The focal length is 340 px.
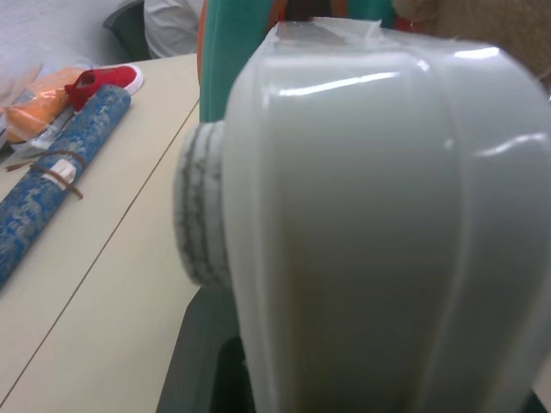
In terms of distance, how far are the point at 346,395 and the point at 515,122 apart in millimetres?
45

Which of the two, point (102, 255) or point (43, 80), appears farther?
point (43, 80)

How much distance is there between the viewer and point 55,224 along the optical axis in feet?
1.187

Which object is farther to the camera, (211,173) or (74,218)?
(74,218)

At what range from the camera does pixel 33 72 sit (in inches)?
20.38

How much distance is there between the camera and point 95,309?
0.279 meters

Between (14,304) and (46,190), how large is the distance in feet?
0.414

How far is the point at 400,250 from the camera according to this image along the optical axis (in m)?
0.044

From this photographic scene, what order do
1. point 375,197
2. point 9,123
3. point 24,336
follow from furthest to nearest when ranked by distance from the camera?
point 9,123, point 24,336, point 375,197

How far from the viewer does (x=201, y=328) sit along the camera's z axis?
63 millimetres

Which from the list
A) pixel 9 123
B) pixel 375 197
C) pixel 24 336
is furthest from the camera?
pixel 9 123

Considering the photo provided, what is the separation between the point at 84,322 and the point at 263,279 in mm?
286

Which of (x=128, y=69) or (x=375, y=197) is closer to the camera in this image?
(x=375, y=197)

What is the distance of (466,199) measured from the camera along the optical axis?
0.042 meters

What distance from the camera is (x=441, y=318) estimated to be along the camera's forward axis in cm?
4.7

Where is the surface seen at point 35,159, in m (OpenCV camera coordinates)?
(-0.335, -0.068, 0.468)

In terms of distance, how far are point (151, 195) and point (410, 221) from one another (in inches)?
14.13

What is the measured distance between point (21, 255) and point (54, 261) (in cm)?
3.7

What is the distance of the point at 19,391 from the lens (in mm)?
242

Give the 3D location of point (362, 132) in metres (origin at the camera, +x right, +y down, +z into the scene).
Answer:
(0.011, -0.010, 0.044)

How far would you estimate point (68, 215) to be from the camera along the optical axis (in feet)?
1.211

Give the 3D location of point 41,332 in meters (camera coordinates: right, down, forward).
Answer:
(-0.190, 0.102, 0.273)

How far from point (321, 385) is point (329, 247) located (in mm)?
23
